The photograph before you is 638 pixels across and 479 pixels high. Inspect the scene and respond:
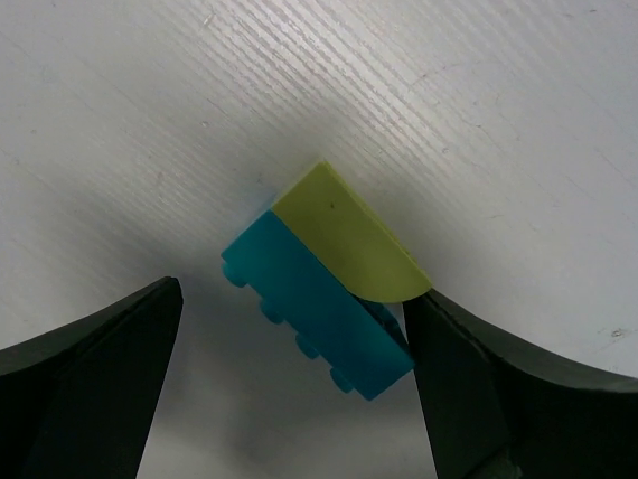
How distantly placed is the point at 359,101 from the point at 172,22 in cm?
6.3

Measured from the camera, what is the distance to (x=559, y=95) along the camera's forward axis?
0.142 m

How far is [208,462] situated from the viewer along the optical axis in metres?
0.172

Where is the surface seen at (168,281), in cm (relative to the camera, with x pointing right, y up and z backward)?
(-4.8, -1.3, -14.0)

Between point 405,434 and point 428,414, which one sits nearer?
point 428,414

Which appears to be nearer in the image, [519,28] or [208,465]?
[519,28]

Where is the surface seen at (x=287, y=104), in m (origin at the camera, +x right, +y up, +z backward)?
(-0.010, 0.043, -0.140)

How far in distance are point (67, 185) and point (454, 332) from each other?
130 millimetres

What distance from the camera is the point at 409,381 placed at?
0.165m

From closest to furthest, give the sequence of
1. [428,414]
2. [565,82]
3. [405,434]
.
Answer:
[428,414]
[565,82]
[405,434]

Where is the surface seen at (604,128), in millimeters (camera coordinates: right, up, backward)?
(94, 37, -144)

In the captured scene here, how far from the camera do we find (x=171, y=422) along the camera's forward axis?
0.550 ft

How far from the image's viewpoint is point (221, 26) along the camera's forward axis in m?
0.134

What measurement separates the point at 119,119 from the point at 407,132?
0.308ft

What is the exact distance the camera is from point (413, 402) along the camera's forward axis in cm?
16.8

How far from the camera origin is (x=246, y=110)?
14.0 centimetres

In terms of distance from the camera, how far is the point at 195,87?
13.8 cm

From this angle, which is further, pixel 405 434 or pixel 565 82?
pixel 405 434

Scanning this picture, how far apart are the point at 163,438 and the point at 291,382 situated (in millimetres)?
56

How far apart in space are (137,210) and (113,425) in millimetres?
73

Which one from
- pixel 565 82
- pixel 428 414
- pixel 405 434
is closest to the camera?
pixel 428 414

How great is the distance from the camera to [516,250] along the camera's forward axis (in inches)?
6.06

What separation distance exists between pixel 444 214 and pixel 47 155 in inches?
5.29
